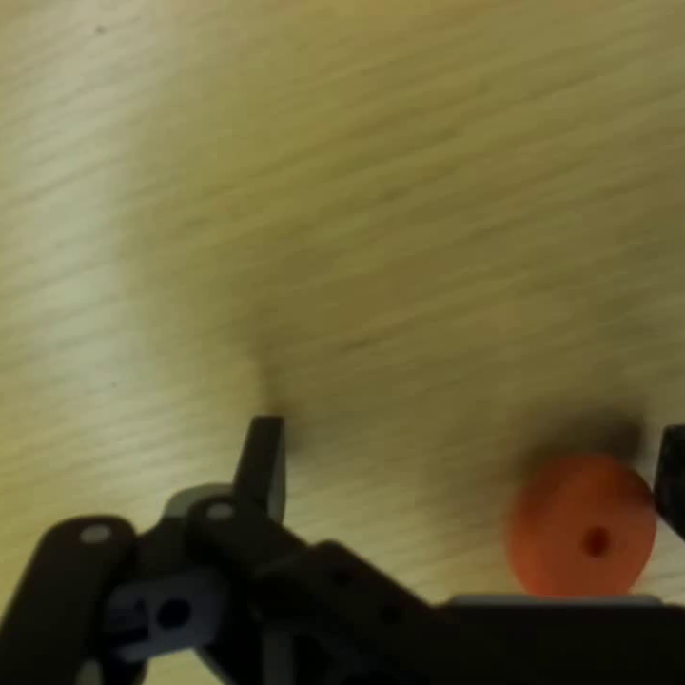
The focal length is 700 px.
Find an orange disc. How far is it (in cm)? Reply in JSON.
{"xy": [581, 519], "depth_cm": 15.3}
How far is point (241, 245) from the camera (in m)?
0.151
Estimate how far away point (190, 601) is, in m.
0.113
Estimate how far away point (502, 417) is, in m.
0.164
